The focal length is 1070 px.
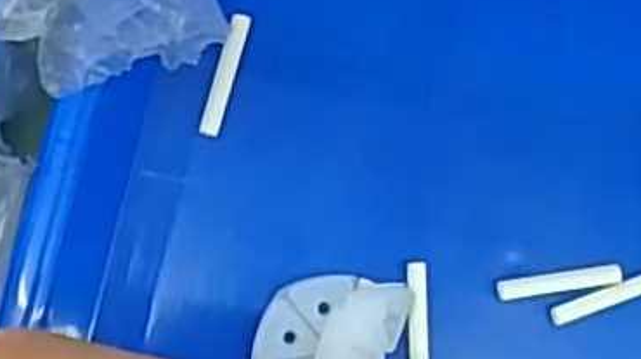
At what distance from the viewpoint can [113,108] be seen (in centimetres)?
28.3

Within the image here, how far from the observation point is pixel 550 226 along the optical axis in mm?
290

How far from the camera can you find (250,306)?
28.5cm

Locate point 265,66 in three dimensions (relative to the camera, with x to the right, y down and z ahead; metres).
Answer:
(-0.015, -0.031, 0.289)

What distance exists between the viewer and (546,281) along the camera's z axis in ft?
0.943

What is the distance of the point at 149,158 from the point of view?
28.5cm

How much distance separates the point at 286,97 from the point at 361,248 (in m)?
0.045

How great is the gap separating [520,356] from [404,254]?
0.041 m

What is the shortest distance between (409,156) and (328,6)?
0.153 ft

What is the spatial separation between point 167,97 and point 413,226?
0.074m

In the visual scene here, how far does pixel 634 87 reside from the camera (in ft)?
0.982

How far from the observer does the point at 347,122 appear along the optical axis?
0.290 meters

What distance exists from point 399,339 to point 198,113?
80 mm

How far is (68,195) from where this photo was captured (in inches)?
10.21

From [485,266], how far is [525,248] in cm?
1.2

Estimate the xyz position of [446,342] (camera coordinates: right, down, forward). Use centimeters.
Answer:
(3.3, 4.3, 28.4)

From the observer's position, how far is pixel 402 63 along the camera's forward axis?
291 mm

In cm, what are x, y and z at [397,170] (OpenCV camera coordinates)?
(2.1, -0.2, 28.8)
